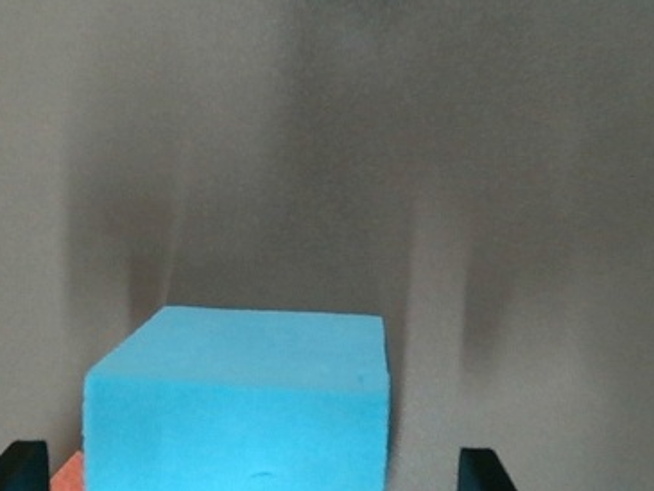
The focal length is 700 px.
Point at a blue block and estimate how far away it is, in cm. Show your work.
Position in the image: (239, 423)
Edges: (85, 474), (384, 474)
Apparent size = 384 - 85 = 299 px
True size ≈ 6.1 cm
Distance from the camera = focal length · true size / apparent size = 700 · 6.1 / 299 = 14.3 cm
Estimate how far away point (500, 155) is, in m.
0.183
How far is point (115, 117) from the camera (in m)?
0.193
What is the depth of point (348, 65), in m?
0.185
